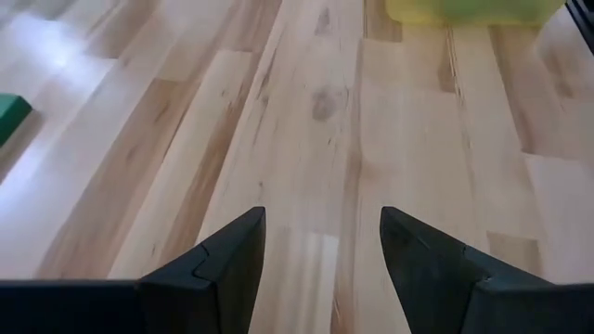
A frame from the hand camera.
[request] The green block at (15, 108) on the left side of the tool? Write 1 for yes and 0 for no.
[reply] 1
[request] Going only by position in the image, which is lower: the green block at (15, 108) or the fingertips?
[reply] The fingertips.
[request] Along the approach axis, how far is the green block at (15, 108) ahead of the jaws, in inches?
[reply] About 5.3in.
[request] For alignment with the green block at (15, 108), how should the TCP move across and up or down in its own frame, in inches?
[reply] 9.0in left / 0.9in up.
